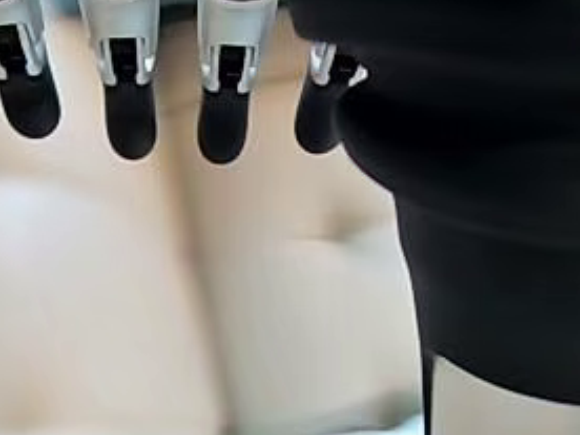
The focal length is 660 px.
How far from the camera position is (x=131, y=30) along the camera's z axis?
168 millimetres

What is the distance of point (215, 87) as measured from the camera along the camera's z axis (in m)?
0.18

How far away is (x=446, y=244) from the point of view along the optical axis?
0.236ft

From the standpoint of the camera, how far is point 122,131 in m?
0.20

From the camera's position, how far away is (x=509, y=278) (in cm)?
7.1

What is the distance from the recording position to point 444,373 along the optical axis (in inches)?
3.30

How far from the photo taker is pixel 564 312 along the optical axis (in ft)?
0.24

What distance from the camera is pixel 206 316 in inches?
26.41

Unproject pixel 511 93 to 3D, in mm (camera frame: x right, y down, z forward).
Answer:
(17, -10, 59)

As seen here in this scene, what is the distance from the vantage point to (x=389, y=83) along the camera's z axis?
0.215 ft

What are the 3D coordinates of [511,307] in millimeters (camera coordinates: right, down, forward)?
(22, 10, 73)

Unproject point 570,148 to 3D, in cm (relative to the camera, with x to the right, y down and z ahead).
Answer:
(2.3, -0.6, 6.1)
